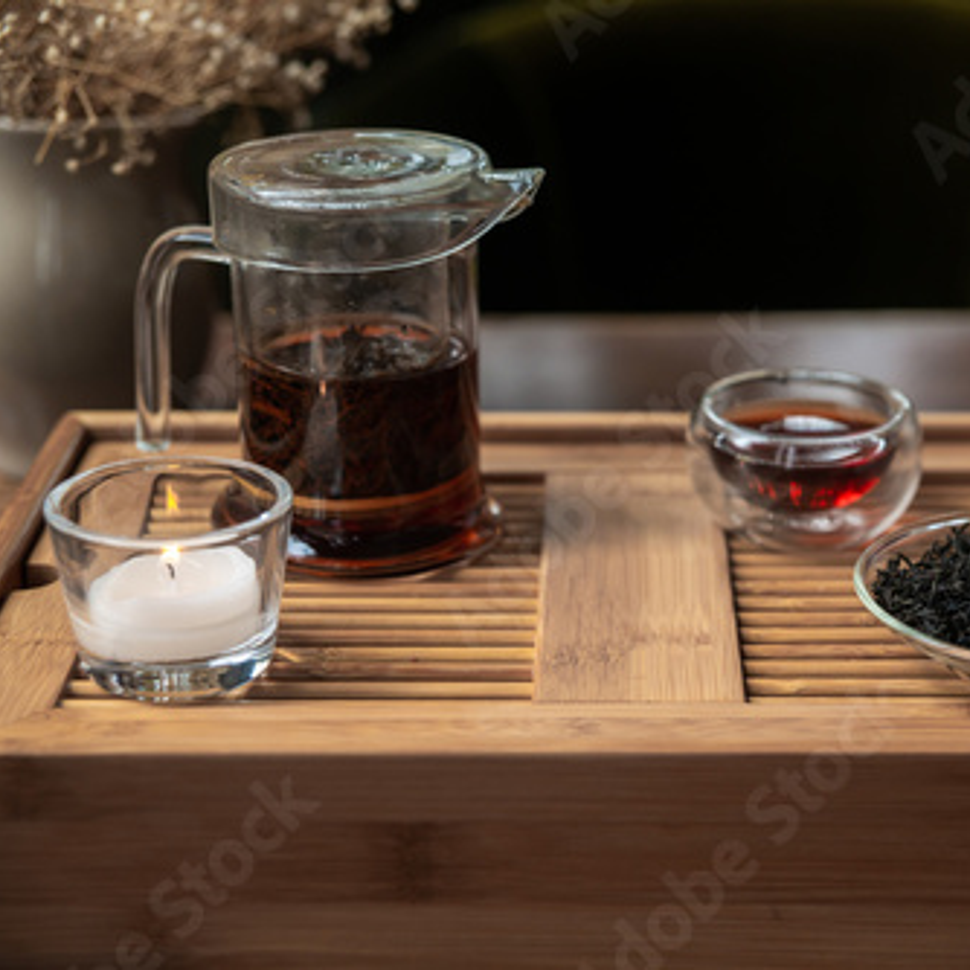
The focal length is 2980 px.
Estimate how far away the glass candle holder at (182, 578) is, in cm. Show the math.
Opposite edges: (43, 516), (291, 516)
Physical size: about 6.7 cm
Size in the image = 291 - 43 = 248 px
Distance from the camera = focal length * physical size / size in the image = 2980 * 6.7 / 248 = 80.5 cm
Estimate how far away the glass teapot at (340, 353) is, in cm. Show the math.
Opposite edges: (337, 130), (337, 577)
Physical size: about 13.0 cm
Size in the image = 577 - 130 = 447 px
Distance from the camera = focal length * physical size / size in the image = 2980 * 13.0 / 447 = 86.7 cm
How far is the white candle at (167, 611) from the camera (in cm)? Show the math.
Opposite edges: (73, 618), (259, 607)
Physical size: about 5.0 cm
Size in the image = sqrt((259 - 73)^2 + (618 - 607)^2) = 186 px
Distance from the camera = focal length * physical size / size in the image = 2980 * 5.0 / 186 = 80.1 cm
